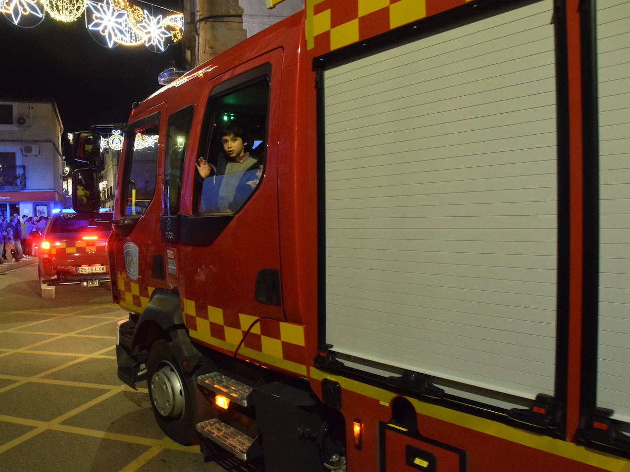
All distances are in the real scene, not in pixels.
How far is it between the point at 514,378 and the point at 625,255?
507mm

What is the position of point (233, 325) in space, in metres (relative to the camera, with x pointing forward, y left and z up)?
(2.60, 0.45, -0.50)

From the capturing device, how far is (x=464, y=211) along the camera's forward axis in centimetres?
163

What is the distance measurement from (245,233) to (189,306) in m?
0.83

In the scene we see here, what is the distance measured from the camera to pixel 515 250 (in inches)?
59.3

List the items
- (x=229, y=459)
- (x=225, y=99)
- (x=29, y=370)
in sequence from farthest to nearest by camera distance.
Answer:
(x=29, y=370) → (x=229, y=459) → (x=225, y=99)

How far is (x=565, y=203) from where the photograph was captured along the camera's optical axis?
1.40 metres

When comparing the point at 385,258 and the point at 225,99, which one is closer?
the point at 385,258

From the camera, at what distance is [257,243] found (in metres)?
2.40

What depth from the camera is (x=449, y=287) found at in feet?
5.50

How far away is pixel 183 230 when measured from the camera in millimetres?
2936

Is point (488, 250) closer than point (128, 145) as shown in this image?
Yes

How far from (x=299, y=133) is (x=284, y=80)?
11.6 inches

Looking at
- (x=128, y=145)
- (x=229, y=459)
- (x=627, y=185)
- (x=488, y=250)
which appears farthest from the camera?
(x=128, y=145)

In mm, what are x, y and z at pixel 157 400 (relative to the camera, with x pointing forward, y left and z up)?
(3432, 1150, -1203)

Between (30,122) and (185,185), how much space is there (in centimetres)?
3740

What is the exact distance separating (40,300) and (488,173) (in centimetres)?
1094

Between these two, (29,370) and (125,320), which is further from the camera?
(29,370)

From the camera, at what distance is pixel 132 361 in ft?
13.0

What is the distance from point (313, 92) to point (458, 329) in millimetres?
1240

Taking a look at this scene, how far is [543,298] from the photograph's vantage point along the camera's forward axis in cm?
145

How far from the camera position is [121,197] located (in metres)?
4.05

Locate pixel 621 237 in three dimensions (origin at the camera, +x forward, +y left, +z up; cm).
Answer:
(131, -86, 0)
